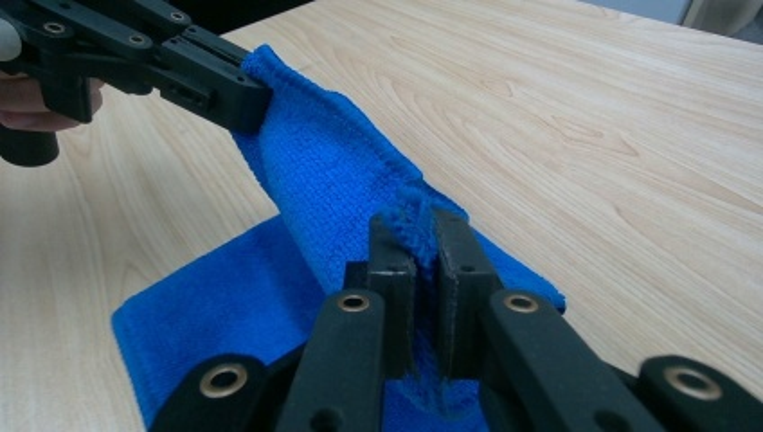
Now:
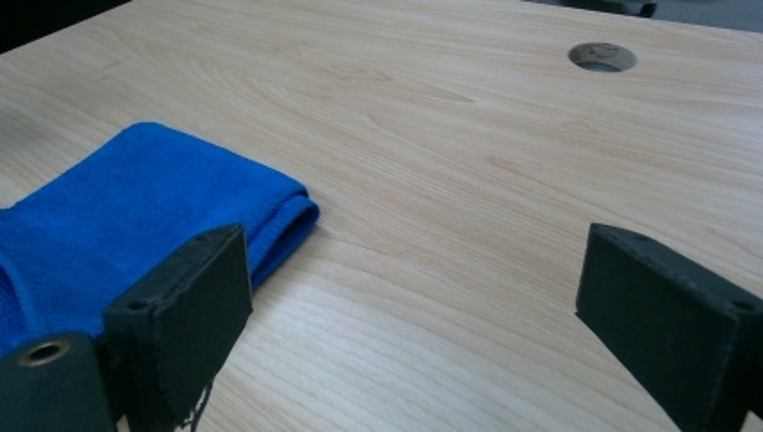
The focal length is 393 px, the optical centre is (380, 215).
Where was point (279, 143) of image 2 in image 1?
[493, 218]
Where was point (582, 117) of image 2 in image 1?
out of view
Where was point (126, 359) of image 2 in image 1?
on the gripper
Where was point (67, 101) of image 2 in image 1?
hidden
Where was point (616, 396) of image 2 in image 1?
out of view
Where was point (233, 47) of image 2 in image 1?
[429, 70]
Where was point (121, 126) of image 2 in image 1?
hidden
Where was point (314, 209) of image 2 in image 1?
hidden
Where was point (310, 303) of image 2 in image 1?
out of view
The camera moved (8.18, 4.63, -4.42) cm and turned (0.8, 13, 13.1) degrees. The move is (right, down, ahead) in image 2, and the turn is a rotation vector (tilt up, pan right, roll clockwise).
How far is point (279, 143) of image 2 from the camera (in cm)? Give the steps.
Same point in image 1: (493, 218)
Lens distortion: small
With the camera's turn undone = (493, 218) rotated by (-0.8, -13, -13.1) degrees = (400, 208)
Disparity in x = 400 - 279 = 121 px
Pixels from centre = 400 - 380 = 20 px
Depth = (focal length * move right - pixels from centre * move ahead) / disparity = (393 * 8.18 - 20 * (-4.42)) / 121 = (3214.74 - (-88.4)) / 121 = 3303.14 / 121 = 27.3 cm
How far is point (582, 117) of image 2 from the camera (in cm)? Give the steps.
Same point in image 1: out of view, so can't triangulate
Estimated depth ~ 26.1 cm
